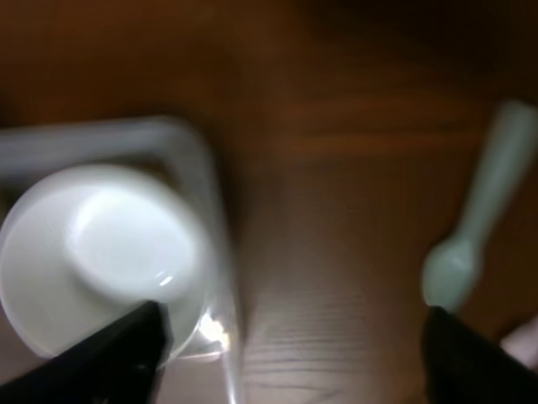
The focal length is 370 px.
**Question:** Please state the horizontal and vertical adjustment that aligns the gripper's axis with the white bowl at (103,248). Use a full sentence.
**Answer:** Aligning the claw with the white bowl at (103,248) in the end effector's frame takes 4.3 inches left and 1.7 inches down.

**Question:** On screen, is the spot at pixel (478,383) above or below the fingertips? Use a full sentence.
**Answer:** The spot at pixel (478,383) appears below the fingertips in the picture.

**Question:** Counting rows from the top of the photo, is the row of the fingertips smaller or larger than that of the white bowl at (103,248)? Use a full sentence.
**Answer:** The row number is larger for the fingertips.

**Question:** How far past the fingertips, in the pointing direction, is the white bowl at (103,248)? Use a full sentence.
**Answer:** Along the tool axis, the white bowl at (103,248) sits beyond the tool tip by 4.3 inches.

